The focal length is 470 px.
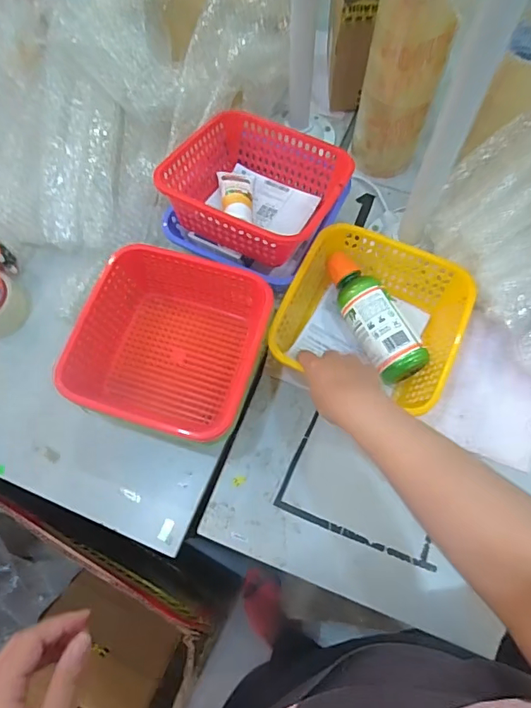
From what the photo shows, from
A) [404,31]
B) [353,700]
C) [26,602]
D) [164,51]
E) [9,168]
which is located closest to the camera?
[353,700]

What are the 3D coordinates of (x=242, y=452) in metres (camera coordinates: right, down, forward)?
(-0.031, 0.132, 0.626)

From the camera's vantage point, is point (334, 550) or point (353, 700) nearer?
point (353, 700)

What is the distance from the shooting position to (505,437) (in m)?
0.62

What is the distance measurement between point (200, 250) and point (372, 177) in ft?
1.04

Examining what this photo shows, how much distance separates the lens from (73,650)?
342 mm

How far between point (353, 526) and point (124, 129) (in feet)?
2.18

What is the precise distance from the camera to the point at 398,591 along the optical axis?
560 millimetres

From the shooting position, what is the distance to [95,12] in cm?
70.6

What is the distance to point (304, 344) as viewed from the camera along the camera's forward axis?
2.147ft

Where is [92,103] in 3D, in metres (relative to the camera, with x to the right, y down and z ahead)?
(-0.264, -0.383, 0.715)

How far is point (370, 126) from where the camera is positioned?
722 mm

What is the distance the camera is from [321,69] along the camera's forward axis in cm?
87.2

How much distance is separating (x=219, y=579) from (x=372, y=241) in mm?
960

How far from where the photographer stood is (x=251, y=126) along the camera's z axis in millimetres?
715

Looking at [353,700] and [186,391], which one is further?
[186,391]

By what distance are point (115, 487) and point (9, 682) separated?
1.029 ft

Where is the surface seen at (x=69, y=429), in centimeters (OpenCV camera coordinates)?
(-27.3, 10.5, 65.1)

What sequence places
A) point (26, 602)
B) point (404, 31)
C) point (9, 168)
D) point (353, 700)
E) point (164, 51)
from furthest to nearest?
point (26, 602), point (164, 51), point (9, 168), point (404, 31), point (353, 700)

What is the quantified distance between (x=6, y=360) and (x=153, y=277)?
26.5cm

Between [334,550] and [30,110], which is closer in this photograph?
[334,550]

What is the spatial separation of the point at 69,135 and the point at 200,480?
53.4 cm

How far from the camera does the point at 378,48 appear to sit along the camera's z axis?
0.62 meters
